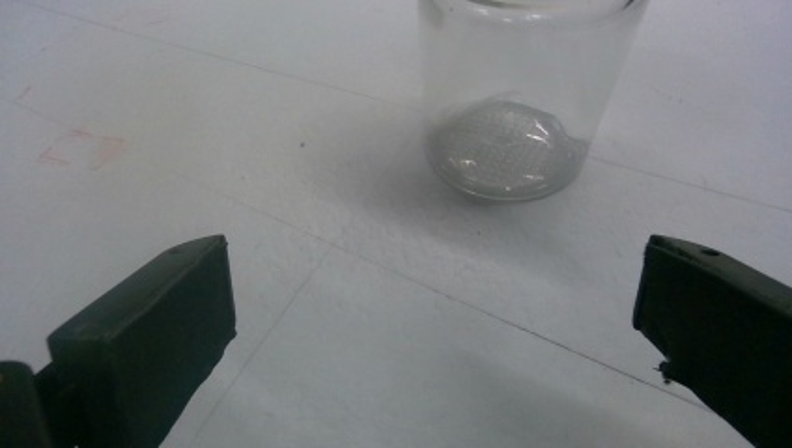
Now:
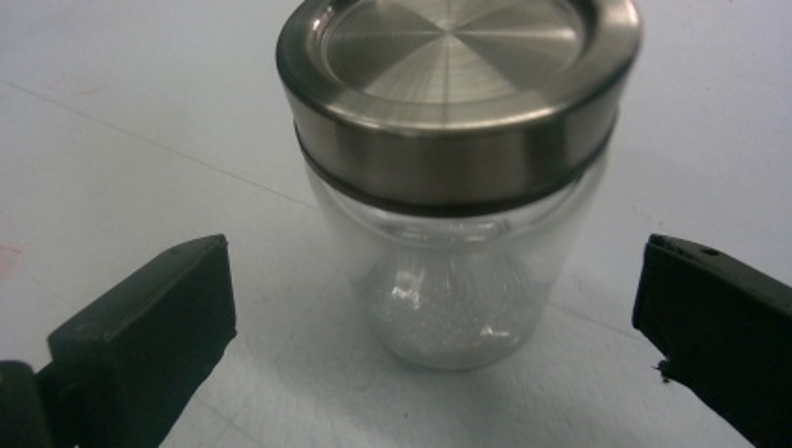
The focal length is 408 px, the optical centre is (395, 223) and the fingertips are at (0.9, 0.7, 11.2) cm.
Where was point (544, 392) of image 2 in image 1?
[590, 215]
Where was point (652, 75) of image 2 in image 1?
out of view
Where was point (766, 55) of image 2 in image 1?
out of view
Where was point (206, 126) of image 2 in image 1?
[272, 44]
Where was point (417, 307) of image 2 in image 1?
[479, 160]
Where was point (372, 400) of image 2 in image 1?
[450, 225]
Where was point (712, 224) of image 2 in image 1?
[725, 100]
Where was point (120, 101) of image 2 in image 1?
[186, 29]
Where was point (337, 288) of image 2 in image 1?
[409, 153]
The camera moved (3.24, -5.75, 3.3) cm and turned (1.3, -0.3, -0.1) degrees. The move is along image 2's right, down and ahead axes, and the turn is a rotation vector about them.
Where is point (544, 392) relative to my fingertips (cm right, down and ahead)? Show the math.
Same point in image 1: (590, 215)
Lens distortion: small
With the camera's turn undone = (590, 215) rotated by (-1.3, 0.3, 0.1) degrees = (593, 225)
Parallax in y = 225 - 392 = -167 px
Pixels from centre = 225 - 223 = 2 px
Depth = (focal length * move down - pixels from centre * move ahead) / parallax = (408 * (-5.75) - 2 * 3.3) / (-167) = (-2346 - 6.6) / (-167) = -2352.6 / (-167) = 14.1 cm
Right of the camera = (x - centre x) * depth / focal length = (544 - 395) * 14.1 / 408 = 5.1 cm
Down from the camera = (y - centre y) * depth / focal length = (392 - 223) * 14.1 / 408 = 5.8 cm
From the fingertips = (right, down, depth) - fingertips = (5.1, 5.8, 14.1) - (0.9, 0.7, 11.2) = (4.2, 5.1, 2.9) cm
Would closing now pinch that exact spot? no
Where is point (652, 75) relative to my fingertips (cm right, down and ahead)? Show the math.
Same point in image 1: out of view, so can't triangulate
Depth by eye ~ 23.2 cm
Right of the camera ~ 14.8 cm
Down from the camera ~ -8.5 cm
From the fingertips = (right, down, depth) - fingertips = (14.8, -8.5, 23.2) - (0.9, 0.7, 11.2) = (13.9, -9.2, 12.0) cm
Would closing now pinch that exact spot? no
